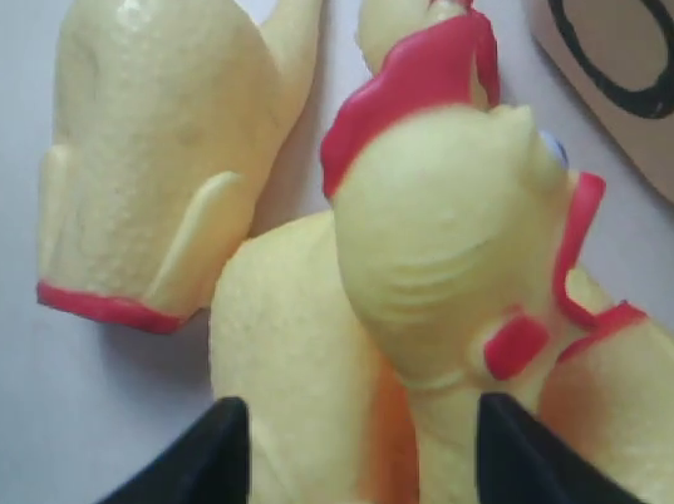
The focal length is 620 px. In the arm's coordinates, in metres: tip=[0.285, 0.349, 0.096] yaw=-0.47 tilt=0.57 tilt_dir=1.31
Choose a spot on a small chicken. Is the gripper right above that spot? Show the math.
Small chicken: at (182, 97)
Going straight down, the gripper lands at: (379, 427)
Gap right in the image ≈ -0.062 m
Gap up in the image ≈ 0.098 m
Image right, in the arm's axes = (cos(yaw), sin(yaw)) = (cos(-0.47), sin(-0.47)) = (0.892, -0.453)
Image up, in the arm's axes = (-sin(yaw), cos(yaw)) = (0.453, 0.892)
Move = gap right × image right + gap up × image up = -0.062 × (0.892, -0.453) + 0.098 × (0.453, 0.892) = (-0.011, 0.116) m
Goal = tip + move = (0.285, 0.349) + (-0.011, 0.116) = (0.274, 0.465) m
Distance to move = √((-0.011)² + 0.116²) = 0.117 m
Lined up (within 0.02 m)? 0.117 ≥ 0.02, so no
